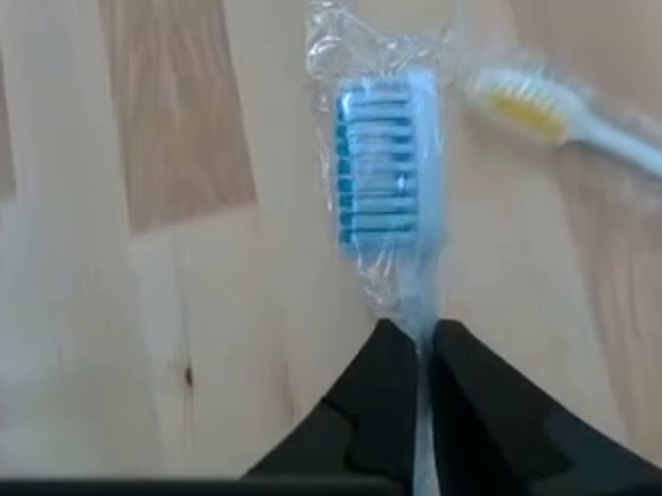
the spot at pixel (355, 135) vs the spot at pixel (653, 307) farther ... the spot at pixel (653, 307)
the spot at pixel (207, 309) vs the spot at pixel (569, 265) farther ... the spot at pixel (207, 309)
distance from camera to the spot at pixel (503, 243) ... 0.18 meters
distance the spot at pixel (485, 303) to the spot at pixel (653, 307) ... 0.04 meters
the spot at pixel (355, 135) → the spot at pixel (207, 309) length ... 0.12 meters
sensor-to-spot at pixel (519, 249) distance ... 0.18 meters
